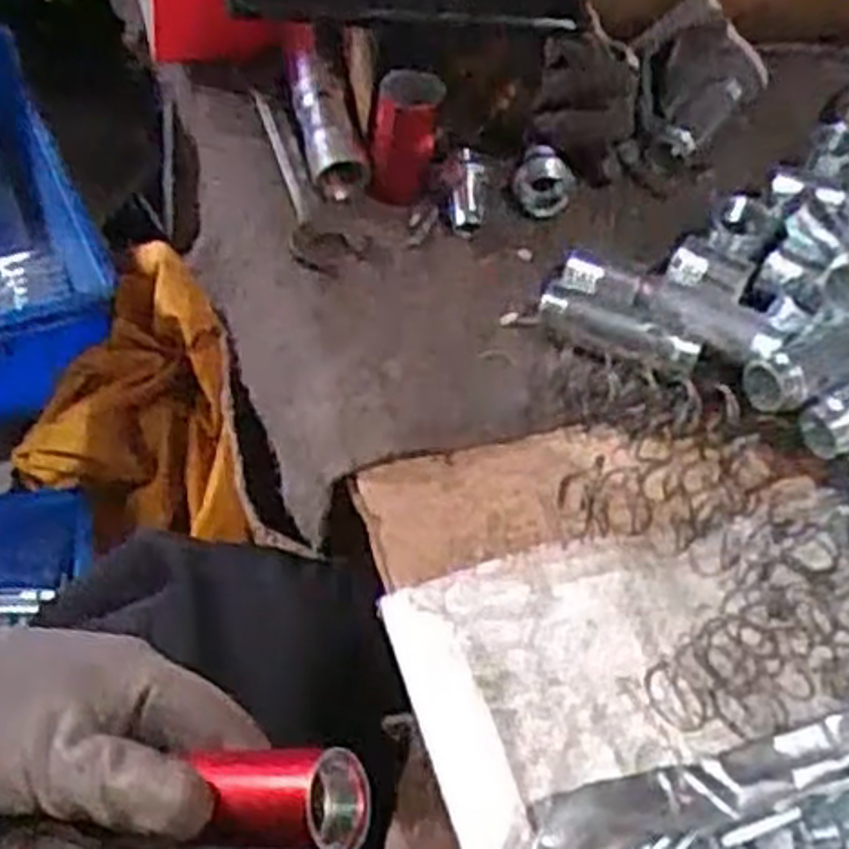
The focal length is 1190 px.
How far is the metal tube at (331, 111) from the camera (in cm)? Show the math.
Endpoints: (302, 45), (347, 200)
Real size ≈ 7.9 cm
Apparent size = √((347 - 302)² + (200 - 45)²) = 161 px
Distance from the camera = focal length · real size / apparent size = 1190 · 7.9 / 161 = 58.4 cm
